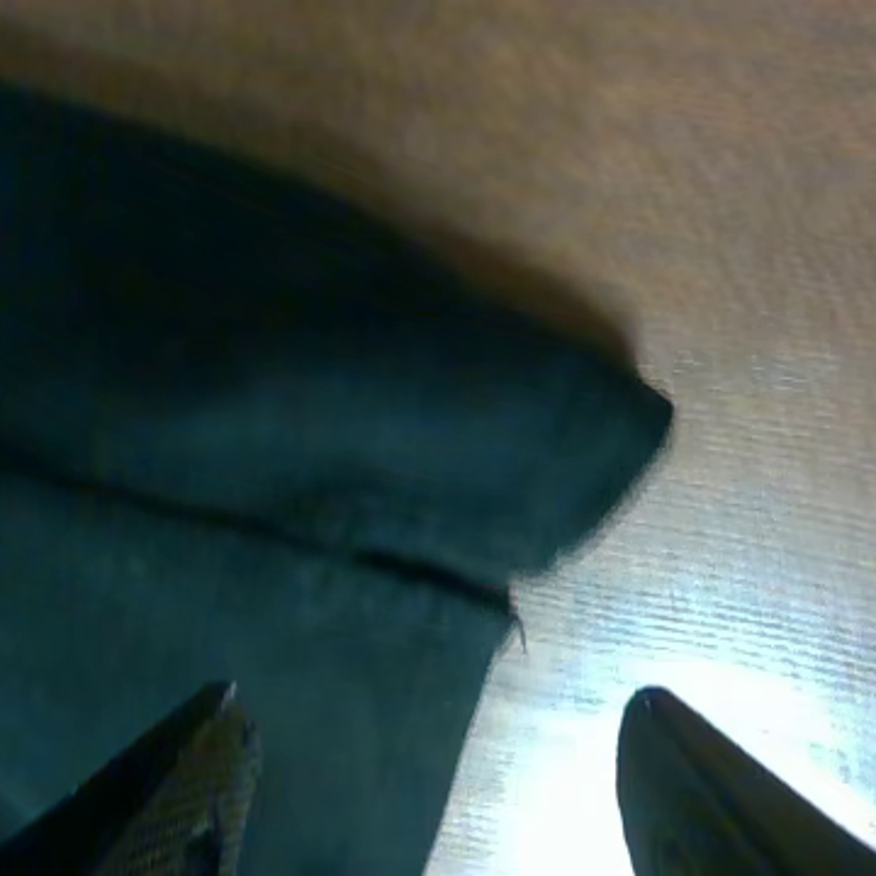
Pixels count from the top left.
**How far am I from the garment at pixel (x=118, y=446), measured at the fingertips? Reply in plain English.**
The Euclidean distance from the gripper fingertips to the garment at pixel (x=118, y=446) is 4.2 in.

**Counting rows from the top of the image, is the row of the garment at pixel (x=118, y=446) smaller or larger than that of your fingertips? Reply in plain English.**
The row number is smaller for the garment at pixel (x=118, y=446).

